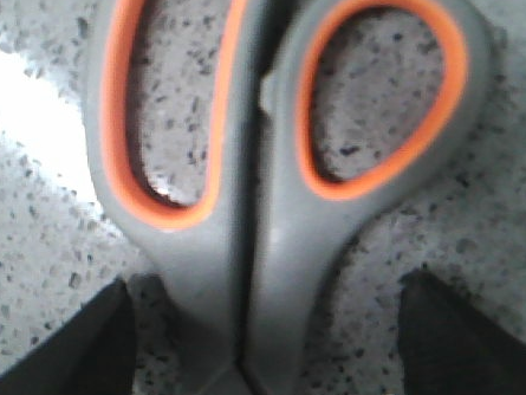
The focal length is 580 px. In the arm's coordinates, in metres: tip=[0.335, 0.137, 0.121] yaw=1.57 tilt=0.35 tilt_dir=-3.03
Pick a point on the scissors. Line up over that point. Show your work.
Scissors: at (245, 261)
Spot straight below the gripper: (275, 319)
Gap right in the picture ≈ -0.006 m
Gap up in the picture ≈ 0.012 m
Picture right, in the arm's axes = (cos(yaw), sin(yaw)) = (cos(1.57), sin(1.57)) = (0.001, 1.000)
Picture up, in the arm's axes = (-sin(yaw), cos(yaw)) = (-1.000, 0.001)
Move = gap right * picture right + gap up * picture up = -0.006 * (0.001, 1.000) + 0.012 * (-1.000, 0.001) = (-0.012, -0.006) m
Goal = tip + move = (0.335, 0.137) + (-0.012, -0.006) = (0.323, 0.131) m
Length of the move = sqrt((-0.012)^2 + (-0.006)^2) = 0.013 m
Lined up already (within 0.02 m)? 0.013 < 0.02, so yes
